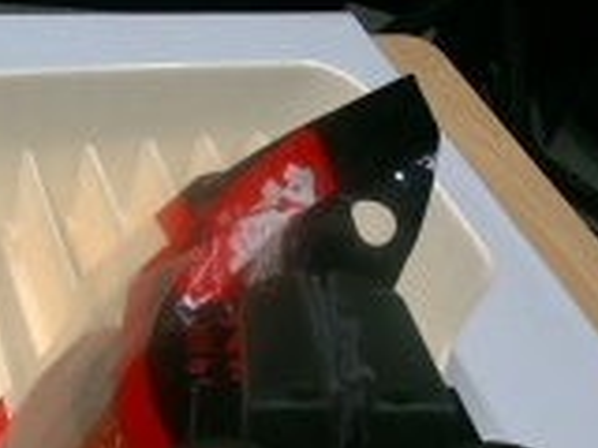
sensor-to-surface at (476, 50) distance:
154.0 centimeters
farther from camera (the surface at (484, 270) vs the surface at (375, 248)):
the surface at (484, 270)
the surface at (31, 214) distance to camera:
33.0 centimeters
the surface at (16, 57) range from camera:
44.4 centimeters
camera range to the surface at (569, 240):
50.1 centimeters
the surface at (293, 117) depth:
36.2 centimeters
